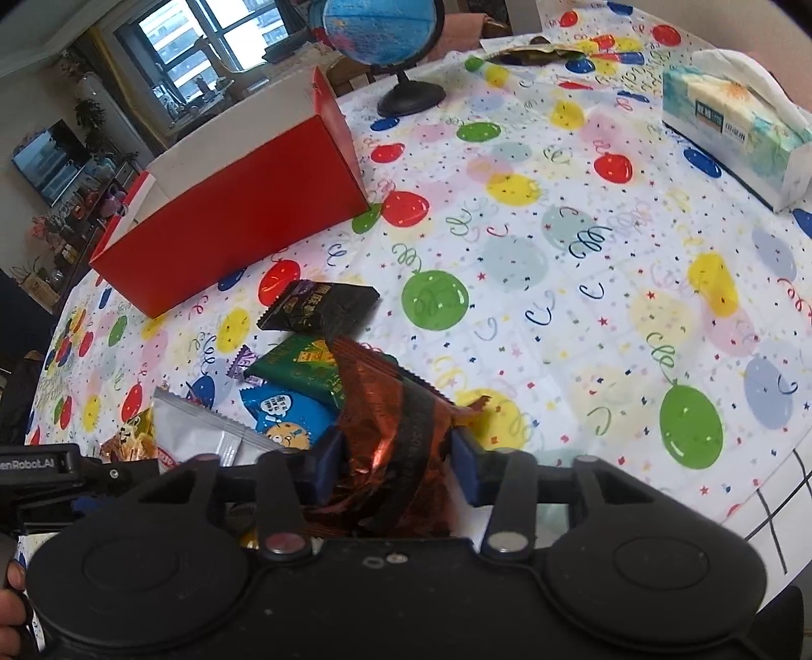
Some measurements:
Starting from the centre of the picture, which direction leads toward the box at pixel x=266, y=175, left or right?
left
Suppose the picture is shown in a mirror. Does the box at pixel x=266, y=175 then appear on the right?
yes
